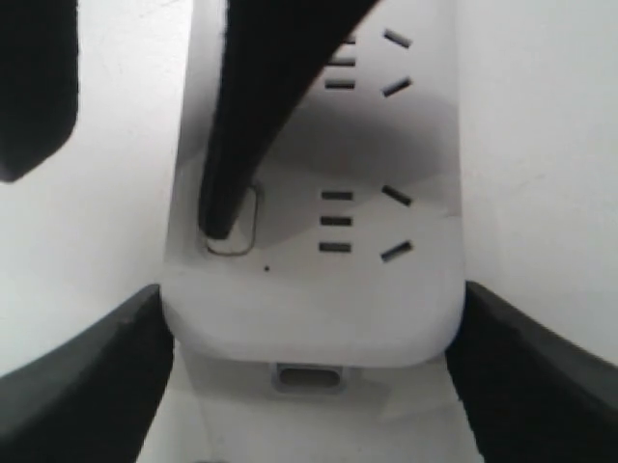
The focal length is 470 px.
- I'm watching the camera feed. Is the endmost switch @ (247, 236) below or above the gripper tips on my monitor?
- The endmost switch @ (247, 236) appears above the gripper tips in the image.
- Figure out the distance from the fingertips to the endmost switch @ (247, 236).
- I'd put it at 1.4 in.
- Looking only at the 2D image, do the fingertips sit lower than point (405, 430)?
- No.
